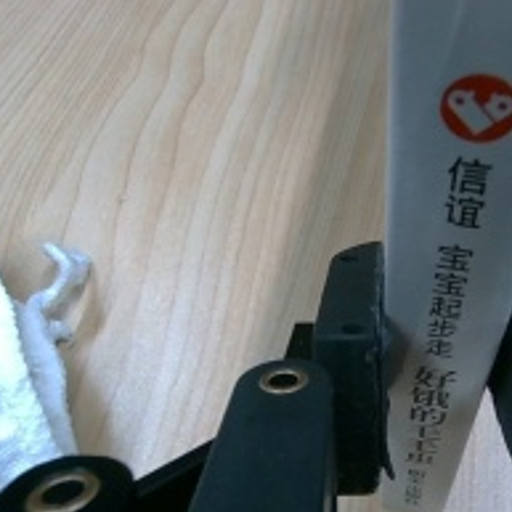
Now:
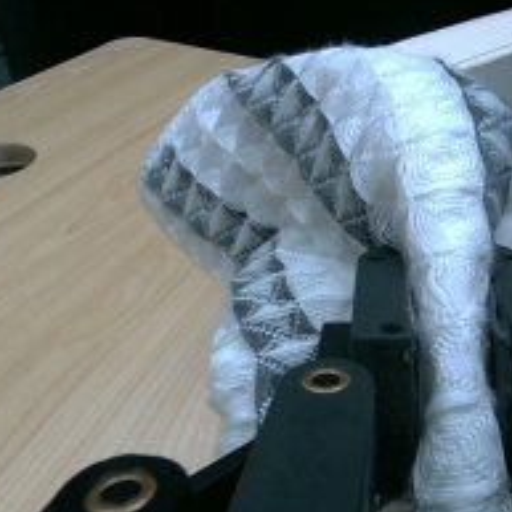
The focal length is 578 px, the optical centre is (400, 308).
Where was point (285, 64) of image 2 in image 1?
out of view
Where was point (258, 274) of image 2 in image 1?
out of view
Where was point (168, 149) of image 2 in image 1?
out of view
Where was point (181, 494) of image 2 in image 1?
on the gripper
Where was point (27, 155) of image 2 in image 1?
out of view
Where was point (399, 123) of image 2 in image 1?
out of view
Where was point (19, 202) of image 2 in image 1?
out of view
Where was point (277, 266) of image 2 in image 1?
out of view
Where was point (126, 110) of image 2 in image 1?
out of view
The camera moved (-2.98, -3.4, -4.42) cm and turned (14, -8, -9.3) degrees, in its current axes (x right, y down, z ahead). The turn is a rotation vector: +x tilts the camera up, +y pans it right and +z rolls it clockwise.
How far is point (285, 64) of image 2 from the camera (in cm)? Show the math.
In image 1: out of view, so can't triangulate
Estimated depth ≈ 12.0 cm
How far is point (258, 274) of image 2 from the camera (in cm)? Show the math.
In image 1: out of view, so can't triangulate
Estimated depth ≈ 13.5 cm
